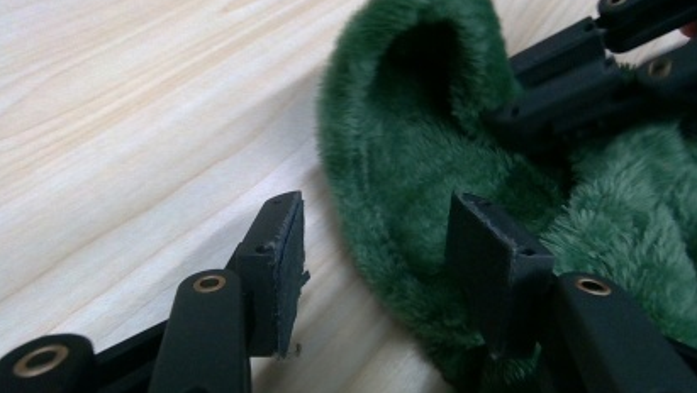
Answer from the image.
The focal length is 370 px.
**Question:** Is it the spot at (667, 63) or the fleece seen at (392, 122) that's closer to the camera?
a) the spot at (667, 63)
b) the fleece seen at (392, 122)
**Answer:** a

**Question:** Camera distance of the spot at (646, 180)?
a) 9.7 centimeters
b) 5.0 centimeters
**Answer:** a

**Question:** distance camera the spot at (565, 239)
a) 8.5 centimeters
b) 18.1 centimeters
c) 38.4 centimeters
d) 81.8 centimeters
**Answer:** a

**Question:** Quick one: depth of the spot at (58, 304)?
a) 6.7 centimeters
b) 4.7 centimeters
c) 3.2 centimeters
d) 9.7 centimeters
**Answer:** d

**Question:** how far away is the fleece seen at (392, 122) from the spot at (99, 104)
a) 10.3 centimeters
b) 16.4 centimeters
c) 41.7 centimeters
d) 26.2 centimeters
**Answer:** a

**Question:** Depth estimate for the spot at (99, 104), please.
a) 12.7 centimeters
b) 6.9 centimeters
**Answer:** a

